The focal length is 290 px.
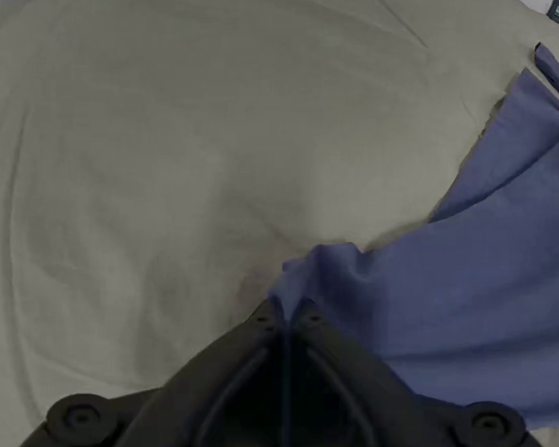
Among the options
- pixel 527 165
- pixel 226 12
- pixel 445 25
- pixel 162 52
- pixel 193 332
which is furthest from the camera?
pixel 445 25

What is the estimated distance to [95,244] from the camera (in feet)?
0.436

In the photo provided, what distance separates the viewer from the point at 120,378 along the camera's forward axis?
0.107 m

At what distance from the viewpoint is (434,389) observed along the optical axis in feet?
0.363

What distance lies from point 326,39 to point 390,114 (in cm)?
9.9

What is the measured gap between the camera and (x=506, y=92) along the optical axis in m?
0.214

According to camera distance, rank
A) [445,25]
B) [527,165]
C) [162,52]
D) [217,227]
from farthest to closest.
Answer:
[445,25], [162,52], [527,165], [217,227]

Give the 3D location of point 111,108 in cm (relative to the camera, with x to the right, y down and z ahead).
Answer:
(-12.0, -7.7, 17.3)

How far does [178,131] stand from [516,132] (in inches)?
10.40

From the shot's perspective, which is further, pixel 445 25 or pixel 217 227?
pixel 445 25

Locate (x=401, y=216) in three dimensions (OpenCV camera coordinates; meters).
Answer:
(0.066, -0.003, 0.149)

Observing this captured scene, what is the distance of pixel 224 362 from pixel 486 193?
178mm

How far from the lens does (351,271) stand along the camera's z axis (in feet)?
0.422

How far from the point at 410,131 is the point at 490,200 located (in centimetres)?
7.0

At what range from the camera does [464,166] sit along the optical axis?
0.547ft

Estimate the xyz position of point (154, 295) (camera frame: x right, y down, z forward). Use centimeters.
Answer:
(-5.7, 3.4, 12.5)

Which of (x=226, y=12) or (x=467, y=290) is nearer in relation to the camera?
(x=467, y=290)

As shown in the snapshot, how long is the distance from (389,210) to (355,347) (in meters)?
0.089

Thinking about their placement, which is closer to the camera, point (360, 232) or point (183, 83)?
point (360, 232)

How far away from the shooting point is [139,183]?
0.489ft

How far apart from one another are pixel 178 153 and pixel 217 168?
2.6 cm

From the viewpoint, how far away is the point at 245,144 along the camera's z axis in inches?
6.45

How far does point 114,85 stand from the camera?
0.183m
